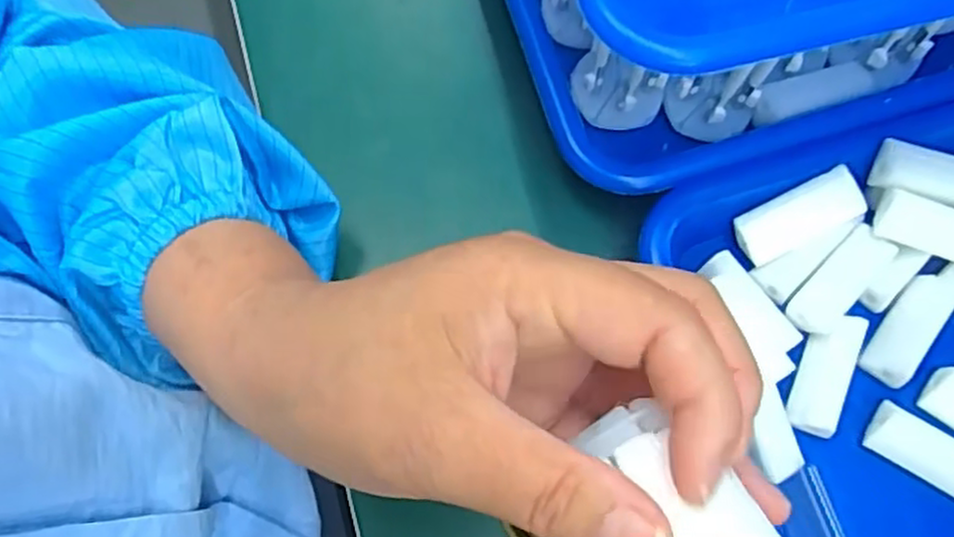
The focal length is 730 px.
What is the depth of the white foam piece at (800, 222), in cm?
28.2
